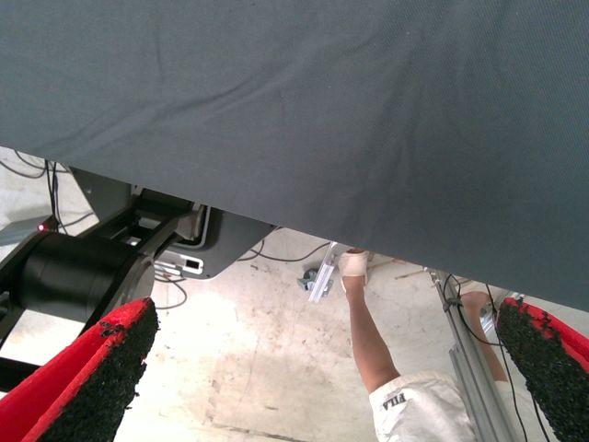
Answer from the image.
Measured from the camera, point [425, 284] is 59.6 inches away.
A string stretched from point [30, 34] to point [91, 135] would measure 2.5 inches.
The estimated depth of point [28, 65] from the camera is 8.6 inches.
